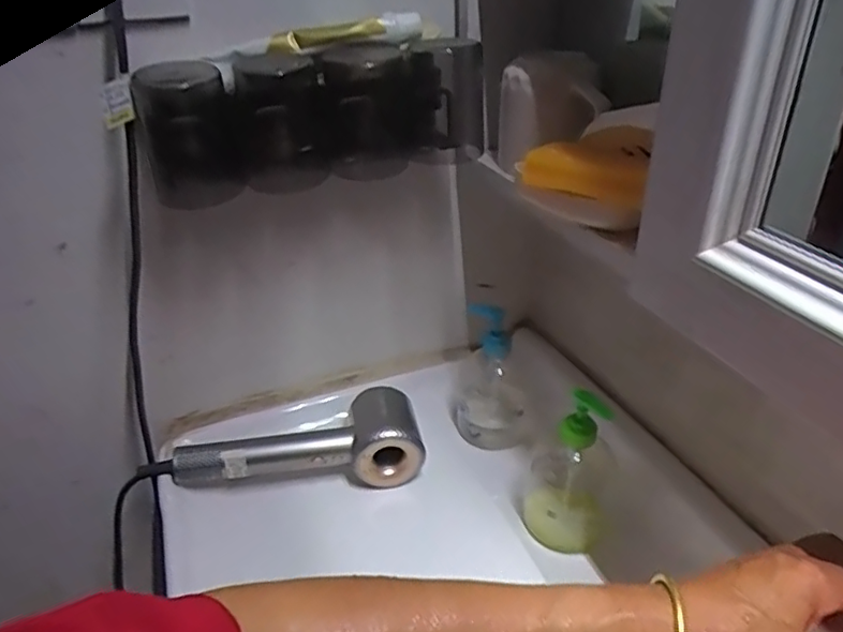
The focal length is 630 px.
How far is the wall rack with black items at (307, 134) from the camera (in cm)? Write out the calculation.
Edge pixels: (144, 138), (482, 103)
Actual size ≈ 29.8 cm
Size in pixels = √((482 − 144)² + (138 − 103)²) = 340 px
Depth = focal length × actual size / size in pixels = 630 × 29.8 / 340 = 55.2 cm
